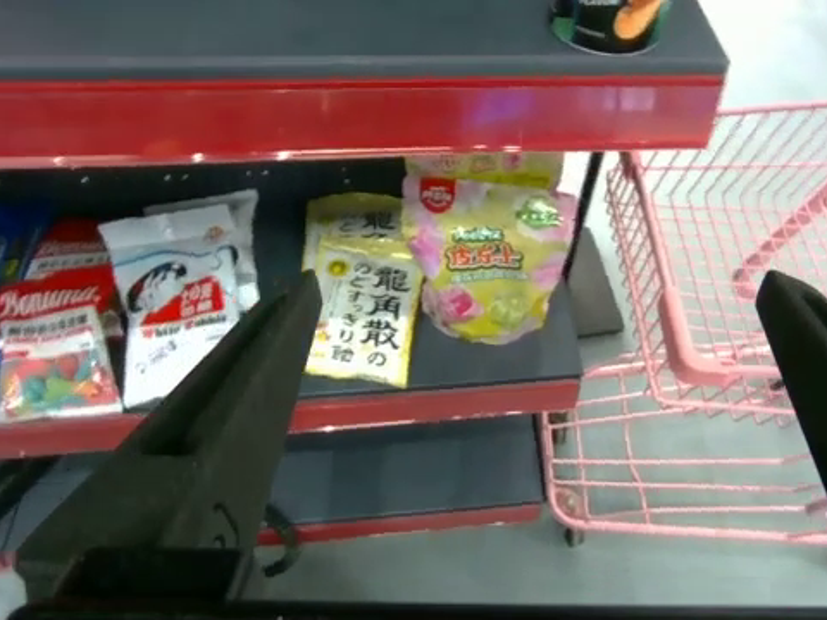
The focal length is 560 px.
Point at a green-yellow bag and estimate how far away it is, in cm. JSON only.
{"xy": [495, 250], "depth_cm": 57.6}
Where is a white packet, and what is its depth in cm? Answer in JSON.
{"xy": [176, 295], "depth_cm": 63.8}
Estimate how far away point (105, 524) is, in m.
0.07
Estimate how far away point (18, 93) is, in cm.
26.7
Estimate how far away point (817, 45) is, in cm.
207.2
